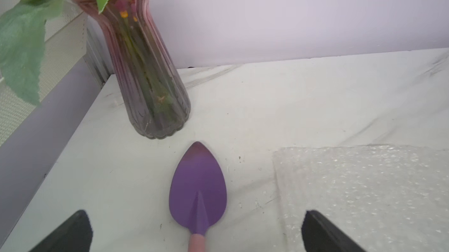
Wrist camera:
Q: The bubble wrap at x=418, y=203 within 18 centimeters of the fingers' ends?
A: No.
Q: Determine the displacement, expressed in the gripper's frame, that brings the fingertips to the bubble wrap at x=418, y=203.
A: 22.9 centimeters to the right, 10.2 centimeters down, 9.2 centimeters forward.
